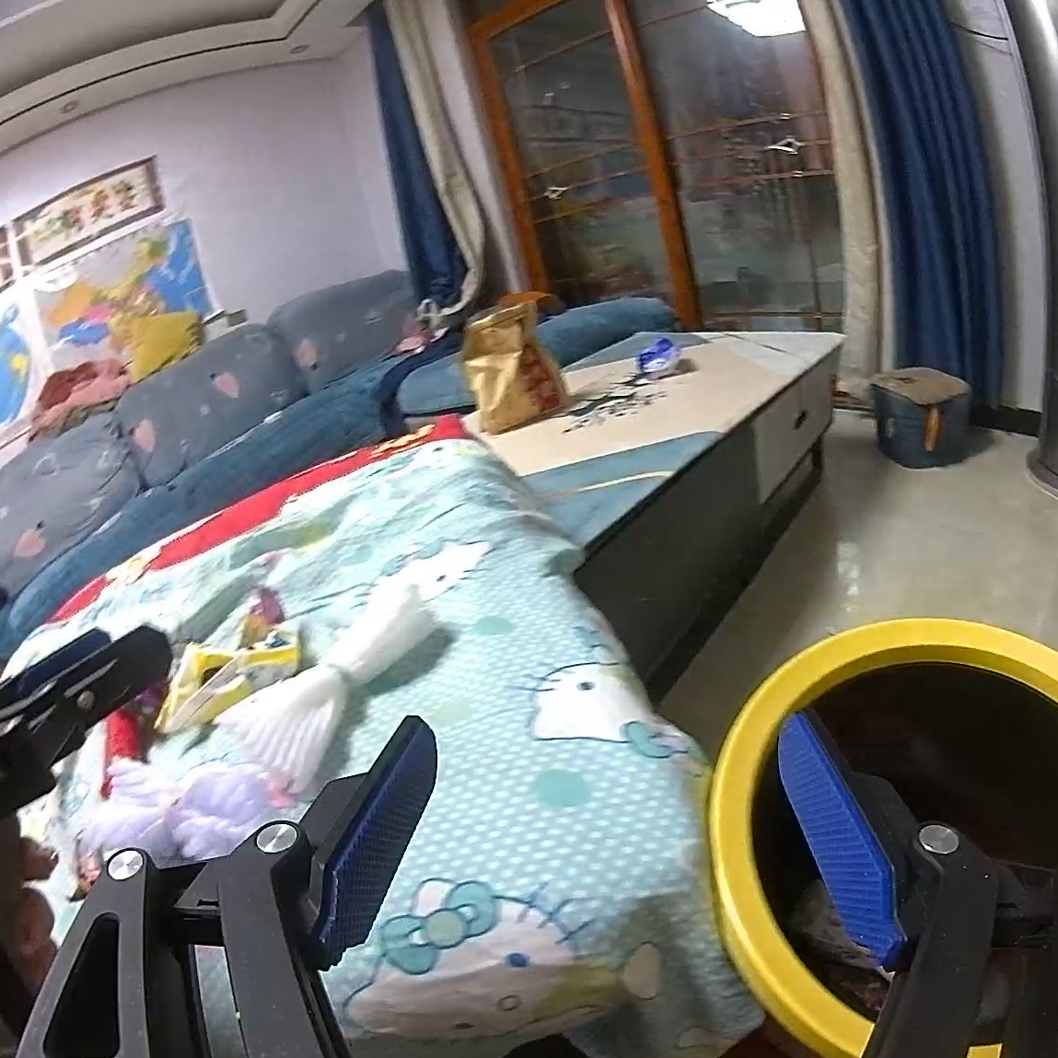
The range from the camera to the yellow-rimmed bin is 29.8 centimetres.
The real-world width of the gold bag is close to 17.9 centimetres.
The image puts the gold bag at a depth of 107.6 centimetres.
